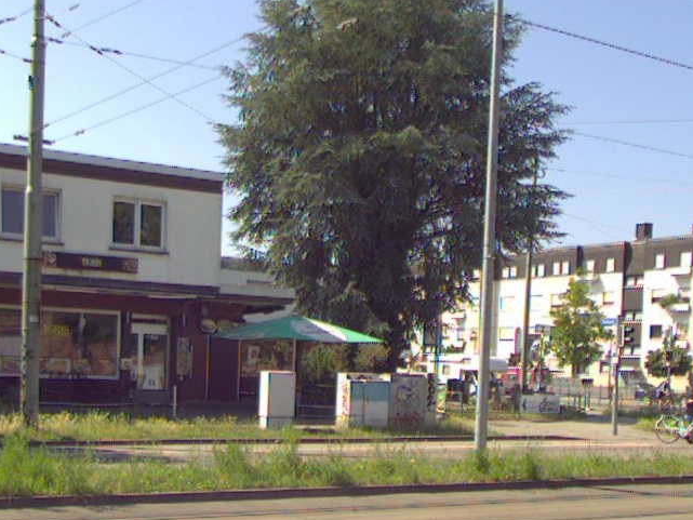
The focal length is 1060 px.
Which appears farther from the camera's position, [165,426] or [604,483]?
[165,426]

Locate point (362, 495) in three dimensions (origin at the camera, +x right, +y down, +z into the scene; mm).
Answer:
(182, 2649, 12367)

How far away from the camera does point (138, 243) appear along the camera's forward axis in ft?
100

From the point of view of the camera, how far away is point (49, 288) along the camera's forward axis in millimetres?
30901

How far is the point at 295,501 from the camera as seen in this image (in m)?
11.6

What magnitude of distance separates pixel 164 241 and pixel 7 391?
714cm

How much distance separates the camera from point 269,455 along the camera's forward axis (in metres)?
13.3

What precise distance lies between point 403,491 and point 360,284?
1220 inches

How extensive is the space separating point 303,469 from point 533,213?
30993mm

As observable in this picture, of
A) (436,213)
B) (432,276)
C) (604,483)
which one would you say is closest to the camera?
(604,483)

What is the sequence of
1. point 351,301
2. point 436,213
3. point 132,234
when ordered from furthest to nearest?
point 436,213, point 351,301, point 132,234

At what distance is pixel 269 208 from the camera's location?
154 ft

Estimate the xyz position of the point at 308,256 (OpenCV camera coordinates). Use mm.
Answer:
(-1670, -104, 44813)

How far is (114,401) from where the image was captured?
26.6 metres

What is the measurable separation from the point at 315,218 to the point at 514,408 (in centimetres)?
1120

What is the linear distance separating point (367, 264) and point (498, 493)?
30469 mm

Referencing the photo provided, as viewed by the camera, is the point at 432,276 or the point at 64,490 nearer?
the point at 64,490

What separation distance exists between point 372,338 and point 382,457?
21.6 metres

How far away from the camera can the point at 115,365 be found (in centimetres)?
3202

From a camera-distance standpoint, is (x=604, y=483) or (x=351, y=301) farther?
(x=351, y=301)

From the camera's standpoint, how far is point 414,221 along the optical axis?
43642 millimetres

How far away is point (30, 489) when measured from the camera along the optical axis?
1057cm

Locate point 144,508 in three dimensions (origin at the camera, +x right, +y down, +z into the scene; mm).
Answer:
(-2084, 2439, 10606)
